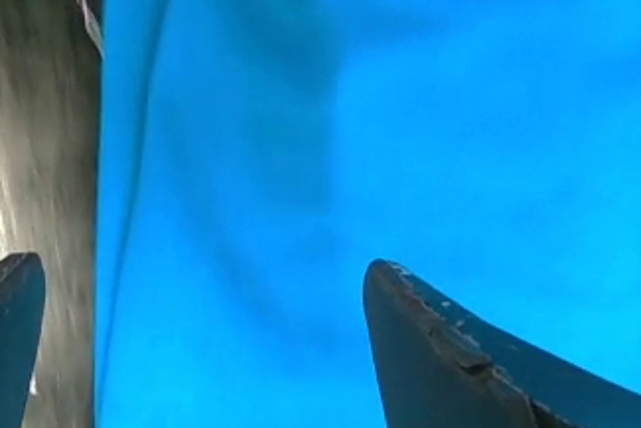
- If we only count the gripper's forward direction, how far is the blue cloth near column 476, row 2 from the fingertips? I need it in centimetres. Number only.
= 7.2
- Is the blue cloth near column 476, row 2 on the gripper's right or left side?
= right
